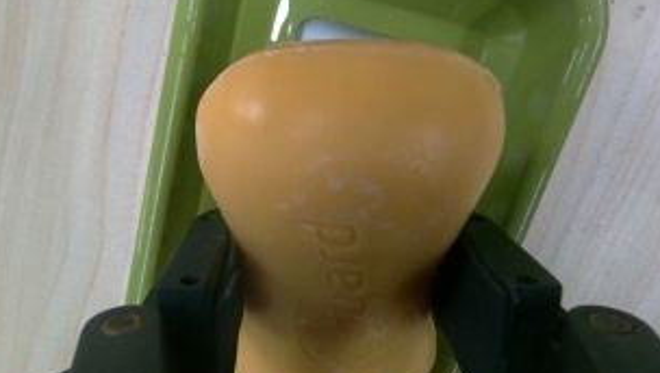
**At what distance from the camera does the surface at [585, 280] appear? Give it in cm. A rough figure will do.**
about 15cm

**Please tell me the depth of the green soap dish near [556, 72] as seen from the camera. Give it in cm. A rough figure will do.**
about 11cm

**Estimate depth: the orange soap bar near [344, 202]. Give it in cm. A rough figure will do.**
about 7cm

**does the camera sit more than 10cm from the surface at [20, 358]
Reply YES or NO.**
YES

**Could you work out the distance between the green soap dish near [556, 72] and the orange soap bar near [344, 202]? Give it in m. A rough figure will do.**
about 0.07m

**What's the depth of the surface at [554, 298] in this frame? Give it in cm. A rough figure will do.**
about 7cm

